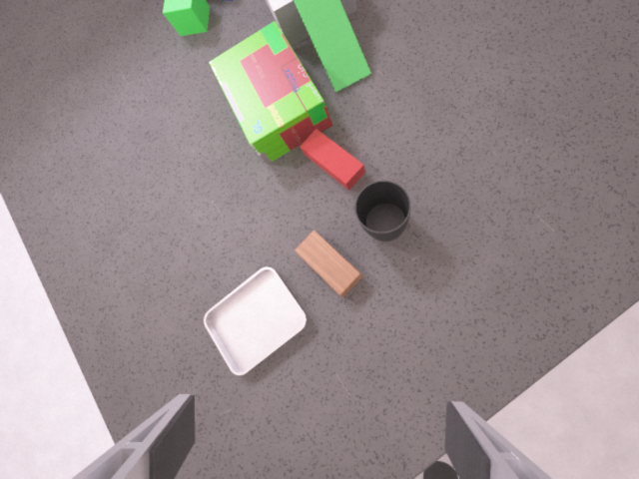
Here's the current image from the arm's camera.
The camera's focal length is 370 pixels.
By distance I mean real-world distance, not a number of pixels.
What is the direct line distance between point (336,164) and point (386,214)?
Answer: 8cm.
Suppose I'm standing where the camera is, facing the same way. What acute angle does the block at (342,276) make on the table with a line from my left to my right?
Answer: 45 deg.
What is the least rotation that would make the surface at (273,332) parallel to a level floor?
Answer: 0 deg.
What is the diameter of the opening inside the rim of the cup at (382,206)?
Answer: 5cm.
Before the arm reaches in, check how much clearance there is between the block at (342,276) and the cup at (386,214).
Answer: 4cm.
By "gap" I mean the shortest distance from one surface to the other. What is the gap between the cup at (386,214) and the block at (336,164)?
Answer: 3cm.
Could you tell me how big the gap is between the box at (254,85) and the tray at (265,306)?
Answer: 13cm.
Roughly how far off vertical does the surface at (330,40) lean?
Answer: 59 deg.
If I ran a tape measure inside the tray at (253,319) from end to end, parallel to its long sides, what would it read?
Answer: 10cm.
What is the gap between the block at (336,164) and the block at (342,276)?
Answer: 6cm.
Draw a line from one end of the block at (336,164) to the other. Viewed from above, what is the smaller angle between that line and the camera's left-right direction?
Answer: 44 deg.
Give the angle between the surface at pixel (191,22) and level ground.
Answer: 90 deg.
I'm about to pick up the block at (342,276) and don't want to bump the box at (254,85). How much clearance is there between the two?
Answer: 11cm.
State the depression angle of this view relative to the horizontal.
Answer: 71 deg.
